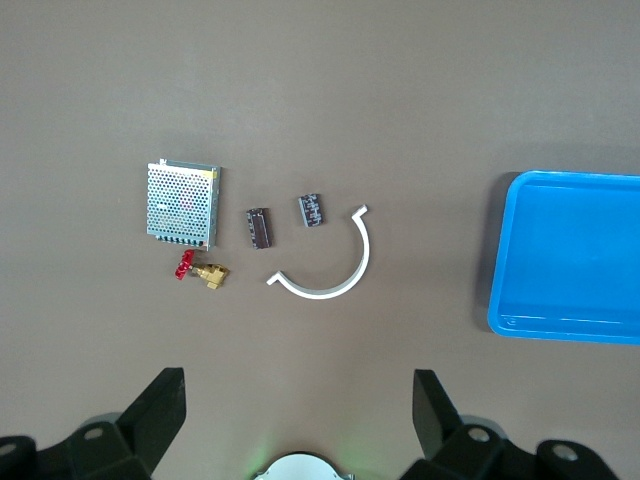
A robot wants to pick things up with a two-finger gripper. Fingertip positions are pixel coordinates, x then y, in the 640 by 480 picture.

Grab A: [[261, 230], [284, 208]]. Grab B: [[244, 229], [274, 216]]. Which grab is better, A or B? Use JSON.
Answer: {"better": "B", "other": "finger_hits_object"}

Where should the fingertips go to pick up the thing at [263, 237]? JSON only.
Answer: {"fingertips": [[247, 230], [274, 224]]}

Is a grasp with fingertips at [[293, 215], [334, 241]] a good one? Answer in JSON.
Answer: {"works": false, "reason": "slips"}

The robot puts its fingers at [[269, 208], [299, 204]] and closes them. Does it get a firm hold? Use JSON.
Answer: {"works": false, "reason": "finger_hits_object"}

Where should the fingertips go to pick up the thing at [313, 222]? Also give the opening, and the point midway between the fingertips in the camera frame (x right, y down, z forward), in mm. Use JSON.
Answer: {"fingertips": [[297, 212], [326, 206]], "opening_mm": 47, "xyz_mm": [-18, -55, 610]}

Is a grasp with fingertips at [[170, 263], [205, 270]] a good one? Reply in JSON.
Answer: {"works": true}

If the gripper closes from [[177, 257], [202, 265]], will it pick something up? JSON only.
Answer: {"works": true}

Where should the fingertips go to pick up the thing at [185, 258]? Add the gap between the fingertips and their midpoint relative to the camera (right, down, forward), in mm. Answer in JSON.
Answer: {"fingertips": [[179, 257], [200, 265]], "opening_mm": 37, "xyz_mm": [-219, 29, 635]}

